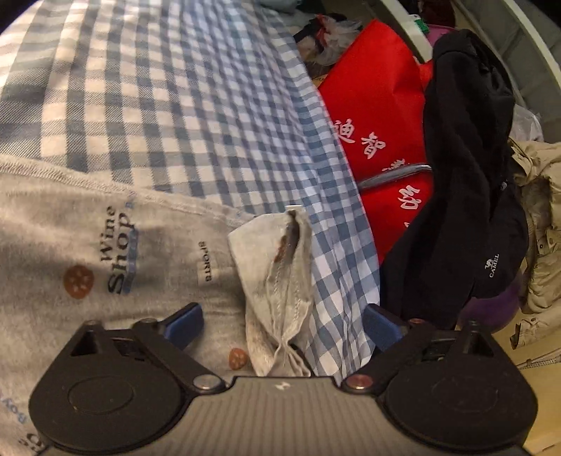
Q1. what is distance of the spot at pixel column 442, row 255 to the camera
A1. 37.3 centimeters.

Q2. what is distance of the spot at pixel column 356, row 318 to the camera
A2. 39.9 centimeters.

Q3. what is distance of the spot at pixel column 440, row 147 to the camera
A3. 32.8 centimeters.

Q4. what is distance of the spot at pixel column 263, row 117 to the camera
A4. 30.8 centimeters.

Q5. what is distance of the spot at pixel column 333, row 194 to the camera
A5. 41.9 centimeters.

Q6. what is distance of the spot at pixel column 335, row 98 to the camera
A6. 45.0 centimeters.

